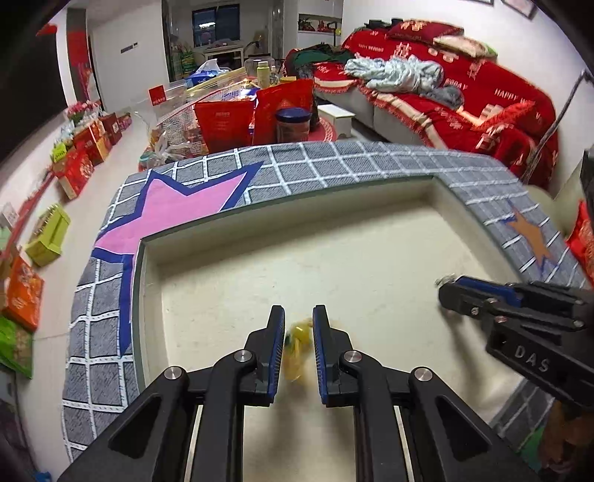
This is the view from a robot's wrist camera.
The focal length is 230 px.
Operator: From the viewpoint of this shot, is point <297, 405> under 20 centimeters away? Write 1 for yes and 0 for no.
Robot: 1
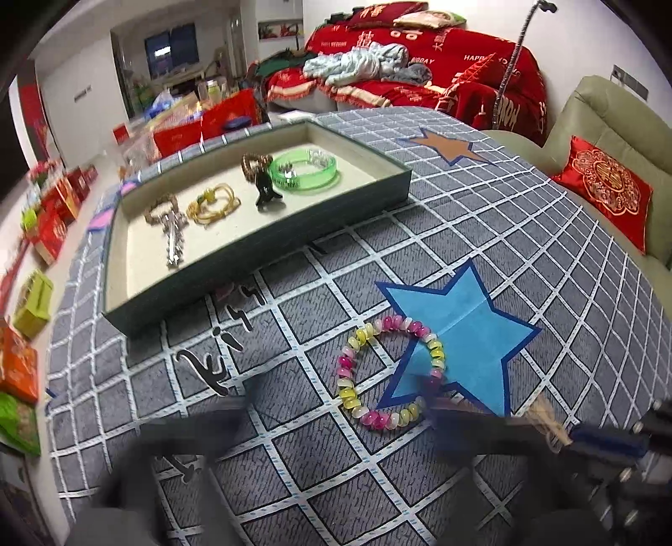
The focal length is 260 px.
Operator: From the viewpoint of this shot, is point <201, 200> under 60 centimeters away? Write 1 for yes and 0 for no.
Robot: 1
